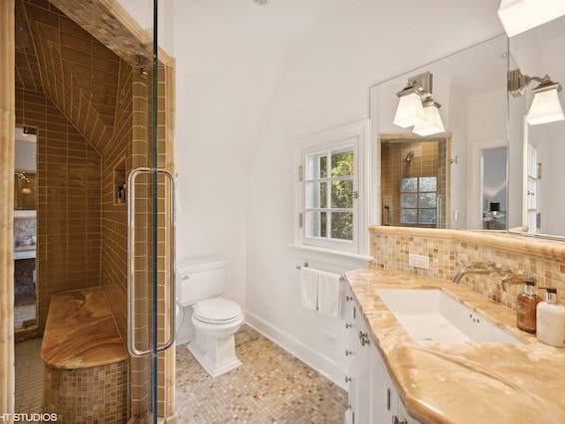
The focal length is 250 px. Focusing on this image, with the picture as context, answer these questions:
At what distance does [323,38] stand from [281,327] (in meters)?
2.62

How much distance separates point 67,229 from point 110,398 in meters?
0.89

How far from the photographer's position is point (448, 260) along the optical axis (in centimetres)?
133

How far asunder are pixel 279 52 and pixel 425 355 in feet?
8.21

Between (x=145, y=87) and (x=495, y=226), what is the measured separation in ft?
5.95

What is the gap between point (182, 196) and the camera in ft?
8.30

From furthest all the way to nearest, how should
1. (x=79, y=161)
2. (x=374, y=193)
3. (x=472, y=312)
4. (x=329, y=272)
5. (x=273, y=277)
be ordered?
(x=273, y=277) → (x=329, y=272) → (x=374, y=193) → (x=79, y=161) → (x=472, y=312)

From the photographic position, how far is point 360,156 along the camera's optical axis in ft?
5.73

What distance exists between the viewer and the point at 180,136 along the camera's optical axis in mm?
2352

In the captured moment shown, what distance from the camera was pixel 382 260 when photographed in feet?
5.35

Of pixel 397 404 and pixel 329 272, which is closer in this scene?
pixel 397 404

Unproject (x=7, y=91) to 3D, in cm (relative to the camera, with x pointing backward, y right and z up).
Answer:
(-66, -69, 30)

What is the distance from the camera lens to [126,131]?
140 cm

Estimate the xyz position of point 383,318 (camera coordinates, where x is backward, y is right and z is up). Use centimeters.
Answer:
(-90, 38, -40)

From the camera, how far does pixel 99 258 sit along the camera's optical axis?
1500 mm

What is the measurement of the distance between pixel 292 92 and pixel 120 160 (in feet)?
5.13

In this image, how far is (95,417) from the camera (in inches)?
49.4

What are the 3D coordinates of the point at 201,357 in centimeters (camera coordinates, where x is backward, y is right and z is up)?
(-222, -71, -129)

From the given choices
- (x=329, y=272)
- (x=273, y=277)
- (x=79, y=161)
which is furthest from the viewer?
(x=273, y=277)

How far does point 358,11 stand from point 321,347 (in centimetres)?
258

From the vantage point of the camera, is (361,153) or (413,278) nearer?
(413,278)

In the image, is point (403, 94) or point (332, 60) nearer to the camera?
point (403, 94)

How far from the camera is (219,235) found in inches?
110
